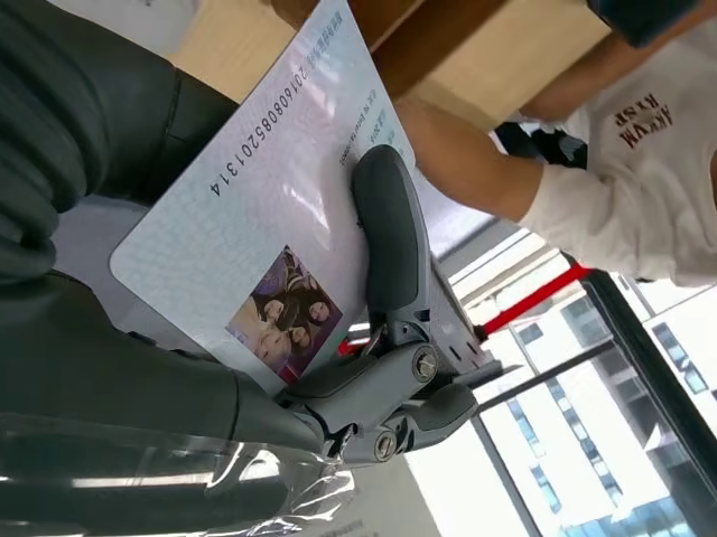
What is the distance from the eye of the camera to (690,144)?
0.658 meters

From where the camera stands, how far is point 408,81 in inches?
10.93

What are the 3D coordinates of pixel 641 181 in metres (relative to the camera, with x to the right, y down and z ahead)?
(0.427, -0.131, 0.698)

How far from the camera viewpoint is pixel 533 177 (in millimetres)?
668

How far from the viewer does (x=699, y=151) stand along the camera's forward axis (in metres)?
0.649

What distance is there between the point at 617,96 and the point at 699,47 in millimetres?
119

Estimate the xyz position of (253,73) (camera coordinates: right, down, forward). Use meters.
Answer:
(-0.086, -0.162, 0.406)

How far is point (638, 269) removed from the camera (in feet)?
2.347

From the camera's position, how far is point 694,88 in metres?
0.652

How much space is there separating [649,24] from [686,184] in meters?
0.393

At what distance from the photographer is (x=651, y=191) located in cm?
69.2

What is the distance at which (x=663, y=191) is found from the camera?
68.3 cm
